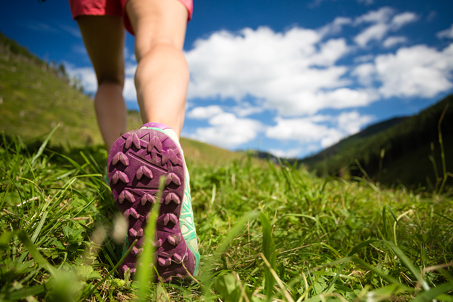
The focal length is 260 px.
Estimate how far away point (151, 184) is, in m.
0.36
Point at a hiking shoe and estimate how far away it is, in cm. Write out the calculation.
Position in the image: (140, 197)
Endpoints: (139, 129), (175, 281)
Span in pixels = sqrt((175 - 139)^2 + (281 - 129)^2) = 156 px
Real span ≈ 21.5 cm
Depth = focal length * real span / span in pixels = 260 * 21.5 / 156 = 35.8 cm
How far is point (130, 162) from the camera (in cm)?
35.9
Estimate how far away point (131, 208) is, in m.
0.36
